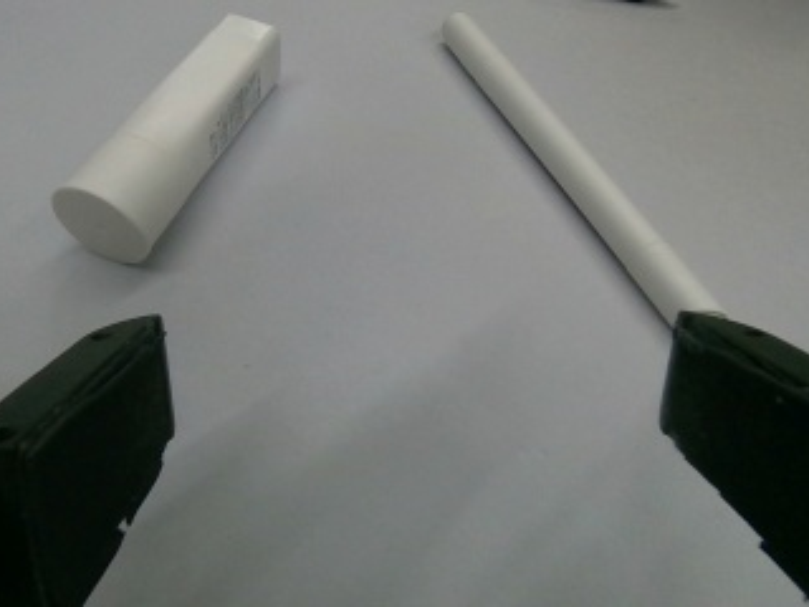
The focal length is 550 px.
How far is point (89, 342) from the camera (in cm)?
7.9
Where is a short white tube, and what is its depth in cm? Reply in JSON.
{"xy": [168, 132], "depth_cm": 14.1}
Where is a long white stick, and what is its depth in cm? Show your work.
Position in the image: (585, 178)
Opposite edges: (560, 186), (592, 158)
Span in pixels = √((592 − 560)² + (186 − 158)²) = 43 px
Actual span ≈ 1.2 cm
Distance from the camera = focal length × actual span / span in pixels = 550 × 1.2 / 43 = 15.3 cm
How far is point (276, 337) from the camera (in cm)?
13.7
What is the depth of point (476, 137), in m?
0.186
